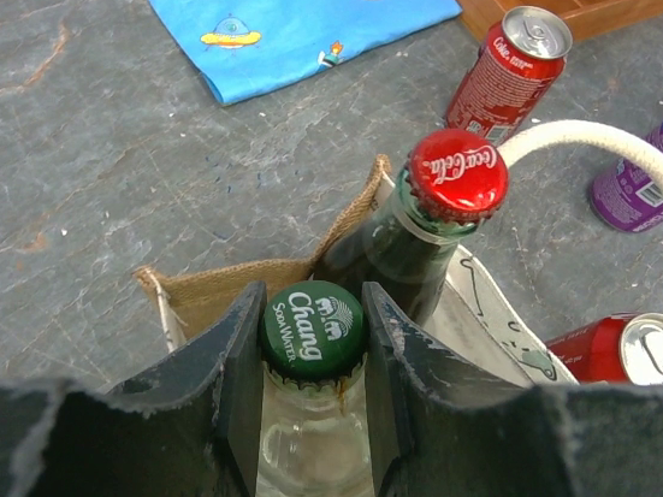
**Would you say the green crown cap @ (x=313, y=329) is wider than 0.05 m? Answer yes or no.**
no

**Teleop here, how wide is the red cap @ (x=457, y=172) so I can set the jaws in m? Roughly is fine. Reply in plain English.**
Roughly 0.03 m.

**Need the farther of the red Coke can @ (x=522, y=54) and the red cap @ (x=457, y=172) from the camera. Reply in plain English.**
The red Coke can sits farther back.

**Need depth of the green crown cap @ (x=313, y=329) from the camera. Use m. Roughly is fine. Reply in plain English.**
The camera is 0.11 m from the green crown cap @ (x=313, y=329).

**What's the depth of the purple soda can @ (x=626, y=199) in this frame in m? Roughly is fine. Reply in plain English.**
Looks like 0.39 m.

